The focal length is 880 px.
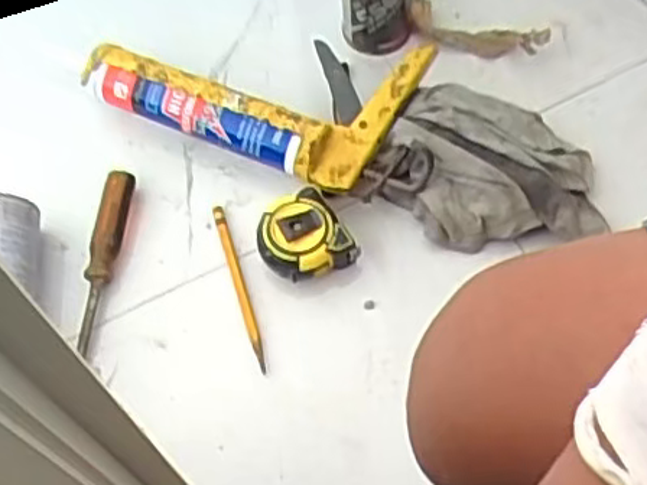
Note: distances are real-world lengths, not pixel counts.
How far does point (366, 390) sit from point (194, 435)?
0.453 ft

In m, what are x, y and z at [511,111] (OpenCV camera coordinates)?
(0.157, -0.109, 0.732)

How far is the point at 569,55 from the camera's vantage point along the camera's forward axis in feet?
2.589

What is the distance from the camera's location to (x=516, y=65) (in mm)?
789

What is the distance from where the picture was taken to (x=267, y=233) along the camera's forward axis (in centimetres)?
70.9

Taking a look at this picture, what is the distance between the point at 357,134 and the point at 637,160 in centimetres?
24.6

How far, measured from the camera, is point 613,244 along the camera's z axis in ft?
1.326

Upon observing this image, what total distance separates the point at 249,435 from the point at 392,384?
4.67 inches

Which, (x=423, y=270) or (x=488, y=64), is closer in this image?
(x=423, y=270)

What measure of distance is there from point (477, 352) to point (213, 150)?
18.03 inches

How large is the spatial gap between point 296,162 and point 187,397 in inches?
8.42

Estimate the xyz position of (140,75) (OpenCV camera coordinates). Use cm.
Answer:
(-15.7, -14.3, 75.5)

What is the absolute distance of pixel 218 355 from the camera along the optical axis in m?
0.704

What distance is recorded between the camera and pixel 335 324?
0.717 metres

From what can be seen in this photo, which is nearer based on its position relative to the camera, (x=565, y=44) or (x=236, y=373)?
(x=236, y=373)

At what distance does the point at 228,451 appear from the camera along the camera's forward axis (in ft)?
2.204

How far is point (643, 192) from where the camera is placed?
75.1cm

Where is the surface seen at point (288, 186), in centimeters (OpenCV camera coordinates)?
(-3.0, -4.7, 75.0)

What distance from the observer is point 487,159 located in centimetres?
71.2

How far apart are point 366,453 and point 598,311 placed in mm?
361

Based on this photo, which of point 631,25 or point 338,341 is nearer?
point 338,341
